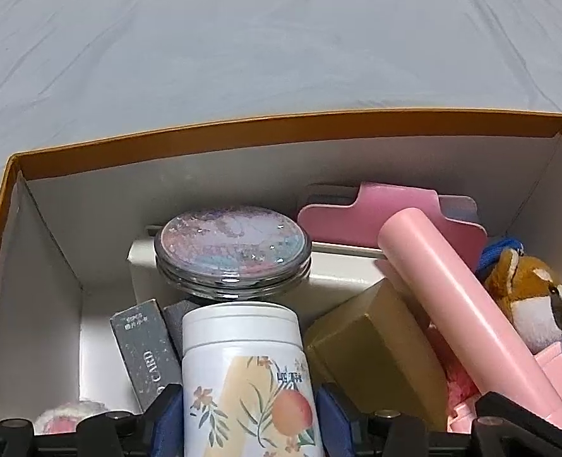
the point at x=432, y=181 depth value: 246mm
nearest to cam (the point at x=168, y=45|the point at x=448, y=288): the point at x=448, y=288
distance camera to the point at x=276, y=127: 209mm
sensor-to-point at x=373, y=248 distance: 231mm
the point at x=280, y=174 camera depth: 229mm
